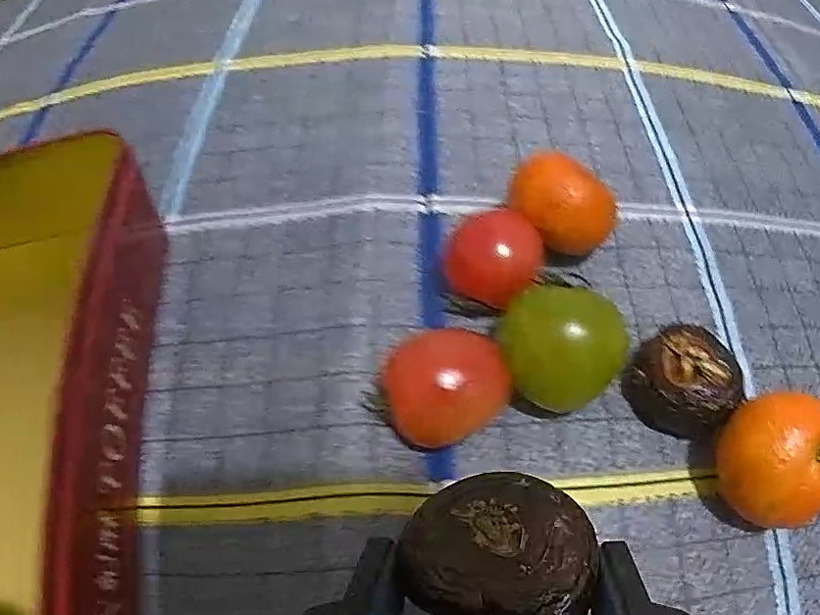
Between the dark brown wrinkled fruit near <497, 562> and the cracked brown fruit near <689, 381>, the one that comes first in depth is the dark brown wrinkled fruit.
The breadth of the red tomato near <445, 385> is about 34 millimeters.
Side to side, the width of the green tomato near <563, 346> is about 35 millimeters.
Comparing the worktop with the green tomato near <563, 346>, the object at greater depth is the worktop.
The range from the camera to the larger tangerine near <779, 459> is 149 millimeters.
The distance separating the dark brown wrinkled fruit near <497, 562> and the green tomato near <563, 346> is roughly 71 millimeters.
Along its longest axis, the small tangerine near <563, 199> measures 38 millimeters.
